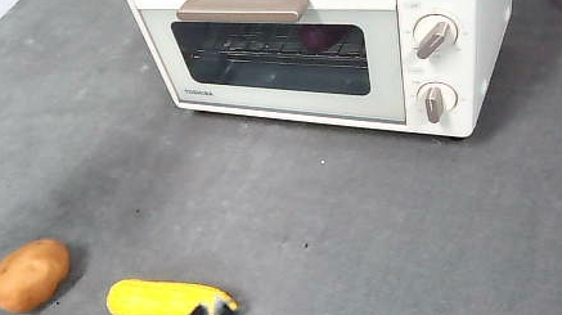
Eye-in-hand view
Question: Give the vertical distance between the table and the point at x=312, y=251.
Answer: It's 0.0 centimetres up.

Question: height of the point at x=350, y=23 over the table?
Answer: It's 15.7 centimetres up.

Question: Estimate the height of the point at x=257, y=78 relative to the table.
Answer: It's 7.2 centimetres up.

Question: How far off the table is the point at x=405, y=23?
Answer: Its height is 15.9 centimetres.

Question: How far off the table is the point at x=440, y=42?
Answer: It's 14.8 centimetres up.

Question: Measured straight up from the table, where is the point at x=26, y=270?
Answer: It's 4.9 centimetres up.

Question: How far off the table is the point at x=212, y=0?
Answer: It's 18.5 centimetres up.

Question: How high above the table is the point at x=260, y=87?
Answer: Its height is 6.2 centimetres.

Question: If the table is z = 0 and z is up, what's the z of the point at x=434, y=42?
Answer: It's 14.9 centimetres up.

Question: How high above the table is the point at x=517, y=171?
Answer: Its height is 0.0 centimetres.

